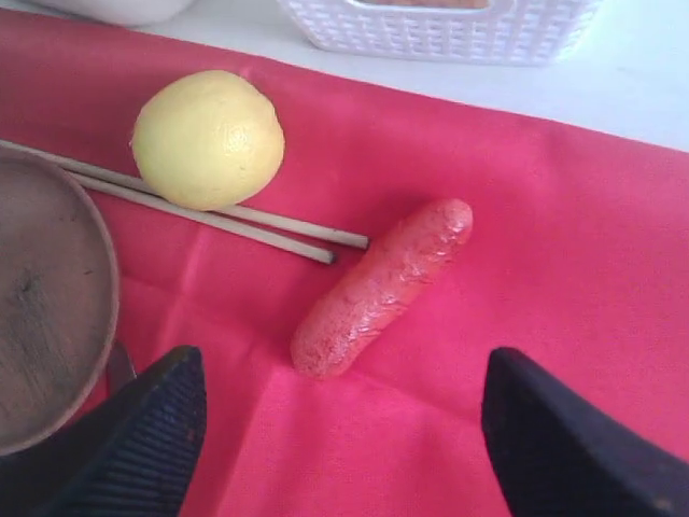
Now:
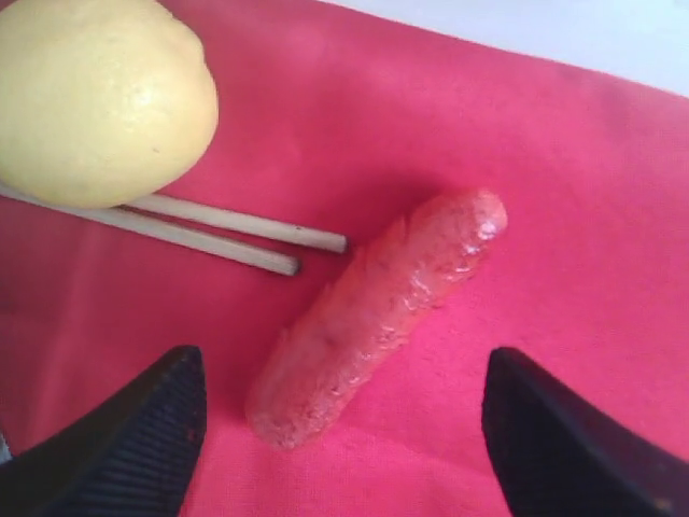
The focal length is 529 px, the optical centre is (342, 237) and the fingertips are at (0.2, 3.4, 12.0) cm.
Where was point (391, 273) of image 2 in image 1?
[389, 254]
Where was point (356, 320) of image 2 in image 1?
[365, 288]
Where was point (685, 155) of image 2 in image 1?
[616, 178]
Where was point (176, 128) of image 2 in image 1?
[256, 159]
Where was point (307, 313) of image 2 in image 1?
[335, 287]
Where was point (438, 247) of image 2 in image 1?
[421, 236]
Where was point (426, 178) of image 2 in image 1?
[422, 193]
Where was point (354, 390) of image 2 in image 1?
[366, 339]
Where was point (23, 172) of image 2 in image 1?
[165, 182]
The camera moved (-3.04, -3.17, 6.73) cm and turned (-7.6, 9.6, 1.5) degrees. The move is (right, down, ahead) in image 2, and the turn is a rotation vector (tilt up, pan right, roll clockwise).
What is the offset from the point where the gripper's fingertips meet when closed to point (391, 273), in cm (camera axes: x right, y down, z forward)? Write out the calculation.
Match in image 1: (389, 254)
Lens distortion: small
Without the rotation = (389, 254) rotated by (7.6, -9.6, -1.5) degrees = (300, 183)
Disparity in x = 300 - 391 = -91 px
Pixels from centre = 300 - 342 = -42 px
Depth = (focal length * move right - pixels from centre * move ahead) / disparity = (529 * (-3.04) - (-42) * 6.73) / (-91) = (-1608.16 - (-282.66)) / (-91) = -1325.5 / (-91) = 14.6 cm
Right of the camera = (x - centre x) * depth / focal length = (391 - 342) * 14.6 / 529 = 1.4 cm
Down from the camera = (y - centre y) * depth / focal length = (273 - 237) * 14.6 / 529 = 1.0 cm
Offset = (right, down, depth) - fingertips = (1.4, 1.0, 14.6) - (0.2, 3.4, 12.0) = (1.2, -2.4, 2.6) cm
Is that point where the fingertips would close? no
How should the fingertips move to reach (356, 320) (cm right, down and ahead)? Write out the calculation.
Match in image 1: (365, 288)
Lens distortion: small
Without the rotation = (365, 288) rotated by (7.6, -9.6, -1.5) degrees = (276, 218)
Disparity in y = 218 - 320 = -102 px
Pixels from centre = 218 - 237 = -19 px
Depth = (focal length * move down - pixels from centre * move ahead) / disparity = (529 * (-3.17) - (-19) * 6.73) / (-102) = (-1676.93 - (-127.87)) / (-102) = -1549.06 / (-102) = 15.2 cm
Right of the camera = (x - centre x) * depth / focal length = (356 - 342) * 15.2 / 529 = 0.4 cm
Down from the camera = (y - centre y) * depth / focal length = (320 - 237) * 15.2 / 529 = 2.4 cm
Offset = (right, down, depth) - fingertips = (0.4, 2.4, 15.2) - (0.2, 3.4, 12.0) = (0.2, -1.0, 3.2) cm
Is that point where the fingertips would close? no
